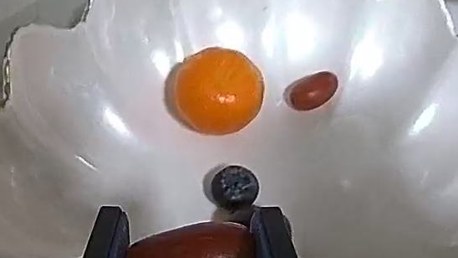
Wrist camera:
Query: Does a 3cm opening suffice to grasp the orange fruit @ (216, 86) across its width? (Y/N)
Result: N
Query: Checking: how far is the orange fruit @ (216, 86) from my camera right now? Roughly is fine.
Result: 25cm
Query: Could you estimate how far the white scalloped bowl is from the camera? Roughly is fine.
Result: 25cm
